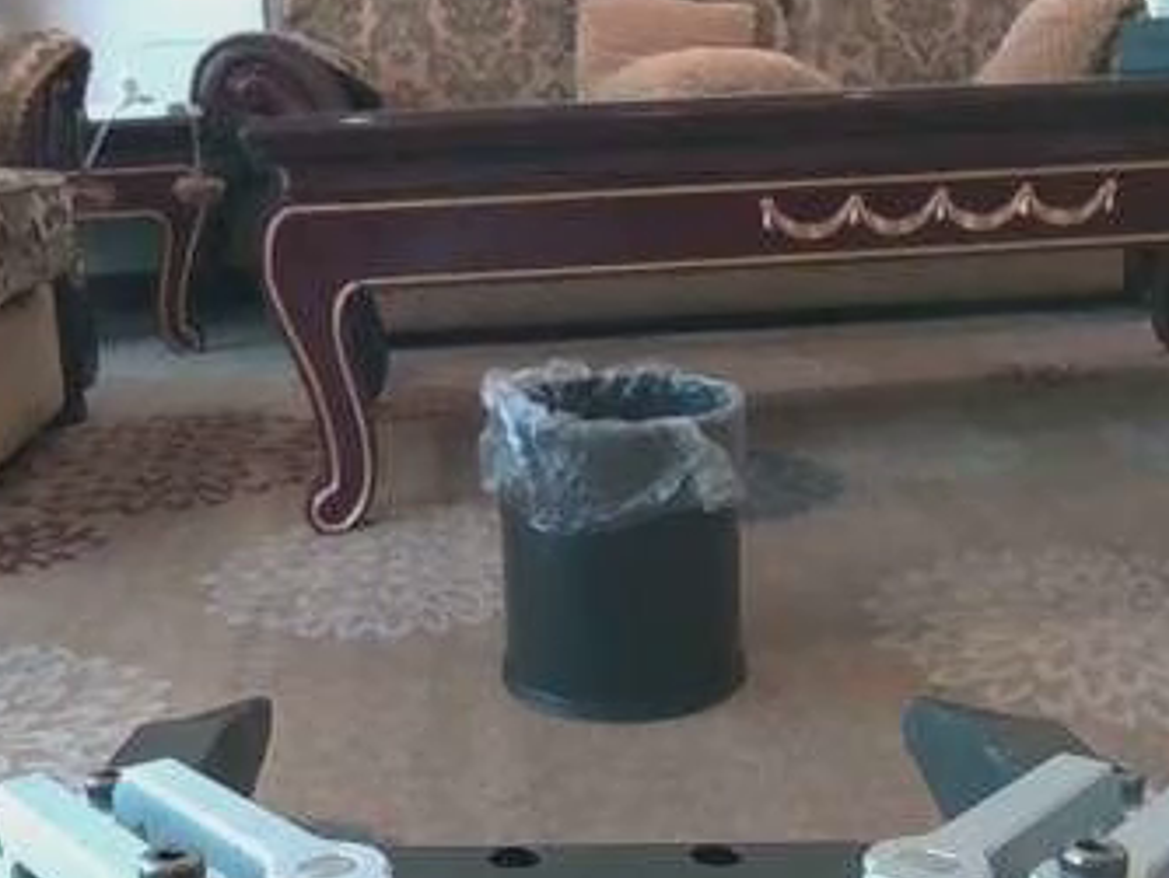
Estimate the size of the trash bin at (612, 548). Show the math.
True span ≈ 32.9 cm
Endpoints: (612, 372), (612, 718)
Span in pixels = 718 − 372 = 346 px
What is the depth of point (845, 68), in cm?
329.0
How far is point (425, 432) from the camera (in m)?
2.23
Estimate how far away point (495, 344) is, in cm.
295.4
